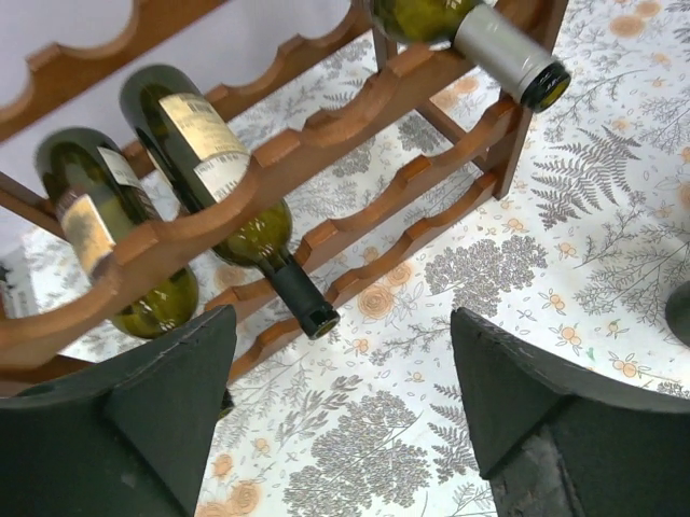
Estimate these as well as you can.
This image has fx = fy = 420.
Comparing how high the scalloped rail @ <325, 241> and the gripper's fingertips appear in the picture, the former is higher.
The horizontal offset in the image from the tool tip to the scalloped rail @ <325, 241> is 1.6 centimetres left.
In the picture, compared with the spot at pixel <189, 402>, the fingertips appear higher.
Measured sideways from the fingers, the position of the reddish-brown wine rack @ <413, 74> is 4.1 centimetres right.
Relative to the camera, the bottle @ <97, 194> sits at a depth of 34.6 centimetres.
